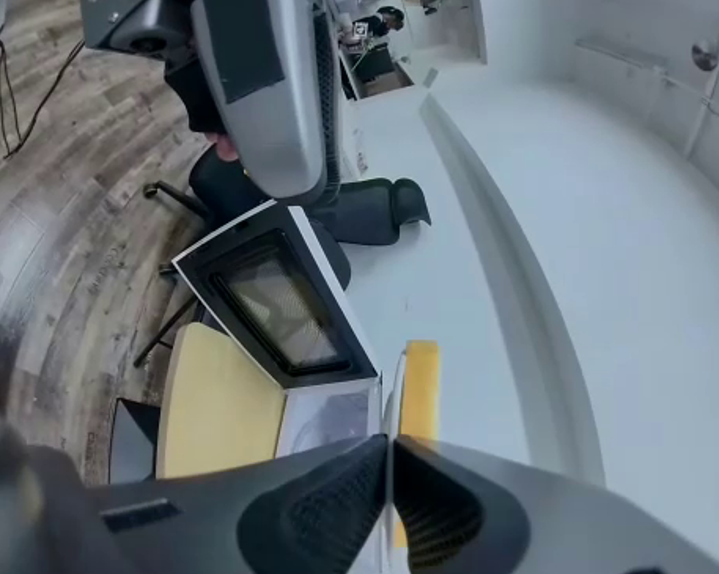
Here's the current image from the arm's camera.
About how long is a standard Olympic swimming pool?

50 metres

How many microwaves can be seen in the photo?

Just one

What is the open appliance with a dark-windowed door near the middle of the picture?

It is a microwave oven with its door open.

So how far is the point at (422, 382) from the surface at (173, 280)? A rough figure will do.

roughly 131 centimetres

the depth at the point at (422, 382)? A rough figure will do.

roughly 12 centimetres

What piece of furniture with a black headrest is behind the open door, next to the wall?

Chair

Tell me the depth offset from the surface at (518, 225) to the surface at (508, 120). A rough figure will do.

roughly 50 centimetres

